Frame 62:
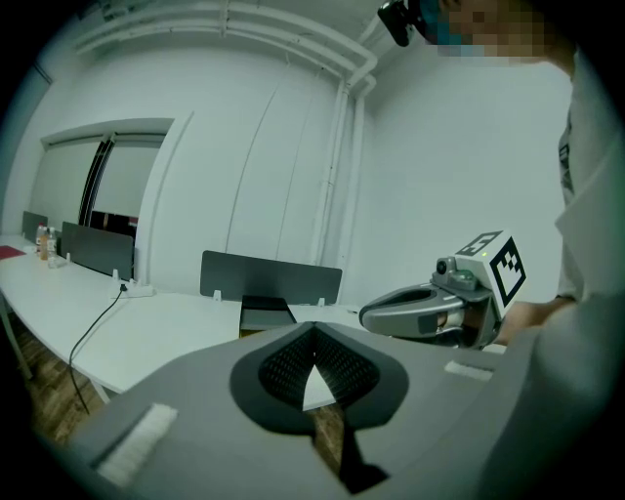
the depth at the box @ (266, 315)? About 53.4 cm.
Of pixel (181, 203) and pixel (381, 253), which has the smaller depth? Pixel (181, 203).
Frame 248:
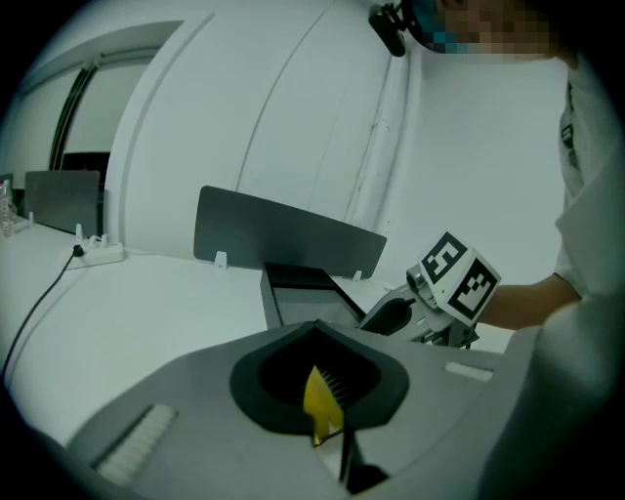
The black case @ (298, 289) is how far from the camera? The camera is 36.7 cm from the black case @ (298, 289).
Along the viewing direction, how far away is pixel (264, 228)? It's 47.0 cm away.
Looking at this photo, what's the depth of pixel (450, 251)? Estimated at 12.3 cm.
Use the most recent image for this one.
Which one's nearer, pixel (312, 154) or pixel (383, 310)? I'd say pixel (383, 310).
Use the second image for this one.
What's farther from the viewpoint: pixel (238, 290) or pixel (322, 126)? Probably pixel (322, 126).
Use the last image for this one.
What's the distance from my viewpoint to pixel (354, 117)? 56.3 cm.
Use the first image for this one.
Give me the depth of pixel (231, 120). Maybe 71.2 cm.
